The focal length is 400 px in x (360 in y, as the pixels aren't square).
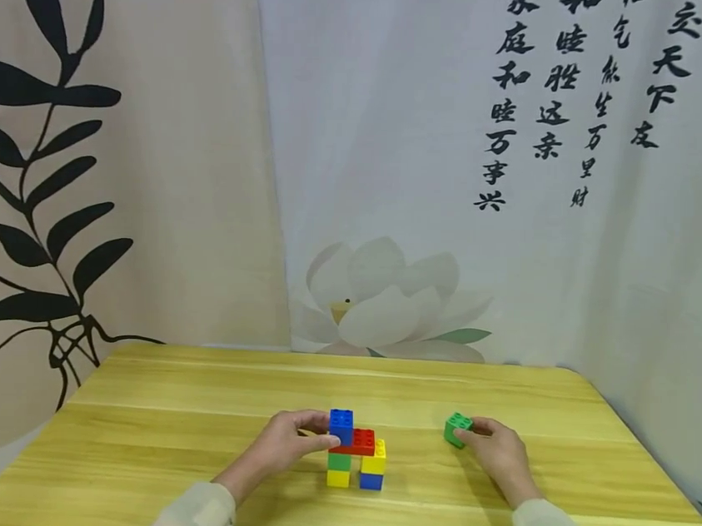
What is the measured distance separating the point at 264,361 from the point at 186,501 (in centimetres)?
42.2

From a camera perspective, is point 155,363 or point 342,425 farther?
point 155,363

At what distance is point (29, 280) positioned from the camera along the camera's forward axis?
565 millimetres

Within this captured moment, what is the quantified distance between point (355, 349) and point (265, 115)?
54.8 cm

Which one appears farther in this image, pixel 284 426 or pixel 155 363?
pixel 155 363

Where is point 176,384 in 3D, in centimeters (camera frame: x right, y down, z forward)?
(-33.2, 25.5, 74.0)

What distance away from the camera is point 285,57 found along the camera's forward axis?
568 millimetres

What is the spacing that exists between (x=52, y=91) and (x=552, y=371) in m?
1.056

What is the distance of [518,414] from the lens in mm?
727

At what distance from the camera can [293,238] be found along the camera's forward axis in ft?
2.373

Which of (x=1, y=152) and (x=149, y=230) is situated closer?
(x=1, y=152)

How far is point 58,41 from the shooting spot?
53.5 centimetres

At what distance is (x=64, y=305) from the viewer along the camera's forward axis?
0.651 metres

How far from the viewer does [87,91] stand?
0.569 meters

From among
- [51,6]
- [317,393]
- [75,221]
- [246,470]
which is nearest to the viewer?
[246,470]

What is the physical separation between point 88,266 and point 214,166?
34.3cm

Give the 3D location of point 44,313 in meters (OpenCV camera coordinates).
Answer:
(-0.500, 0.091, 0.611)

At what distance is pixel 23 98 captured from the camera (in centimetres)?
52.7

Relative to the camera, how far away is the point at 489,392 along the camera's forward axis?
0.782m

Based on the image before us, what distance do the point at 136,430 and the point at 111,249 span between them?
0.357 m

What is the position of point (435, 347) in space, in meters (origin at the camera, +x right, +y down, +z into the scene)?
(0.173, 0.195, 0.863)

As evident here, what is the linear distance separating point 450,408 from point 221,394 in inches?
16.34

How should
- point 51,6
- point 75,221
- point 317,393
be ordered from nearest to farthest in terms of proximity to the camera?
point 51,6 → point 75,221 → point 317,393
